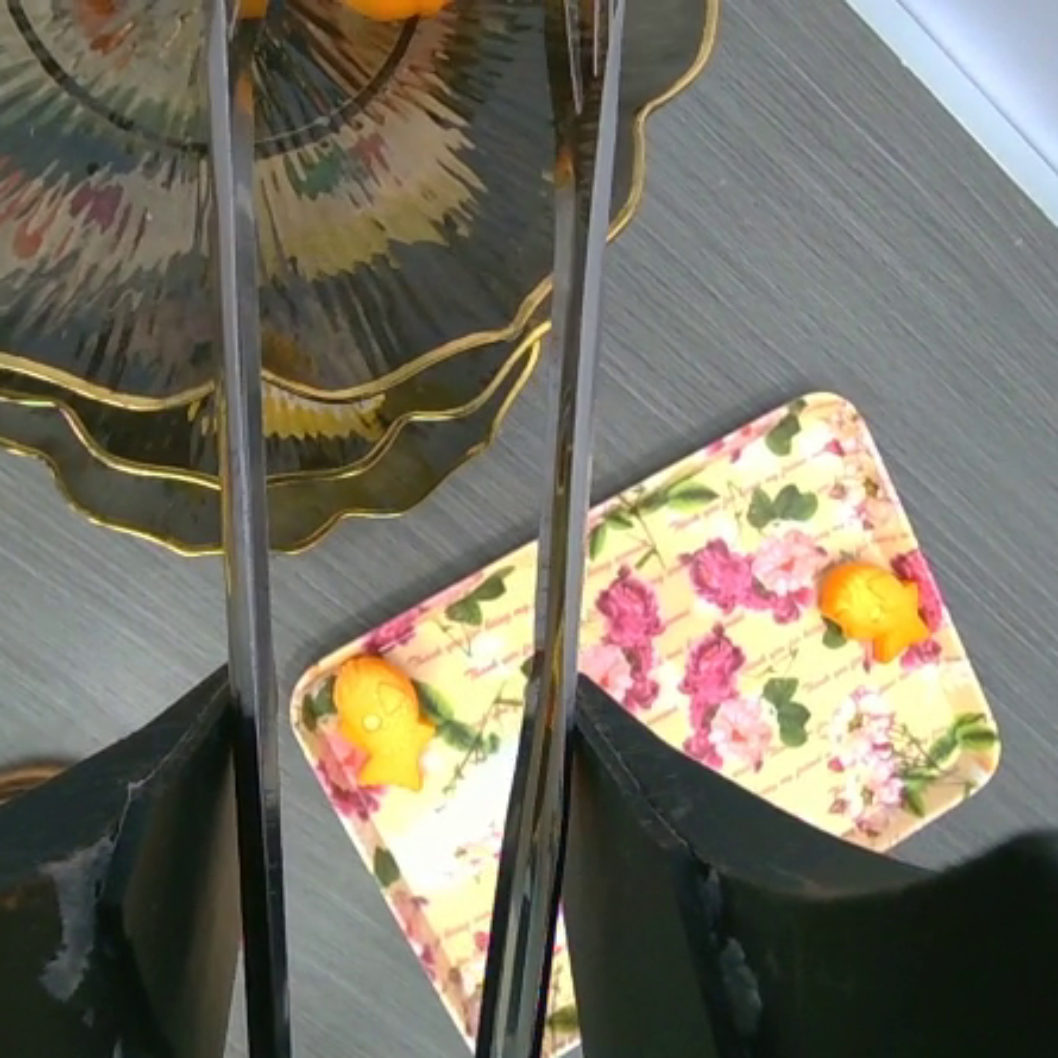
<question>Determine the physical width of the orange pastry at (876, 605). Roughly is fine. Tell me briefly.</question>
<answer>Around 0.03 meters across.</answer>
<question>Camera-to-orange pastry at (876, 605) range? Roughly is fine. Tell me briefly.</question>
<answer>Close to 0.43 meters.</answer>
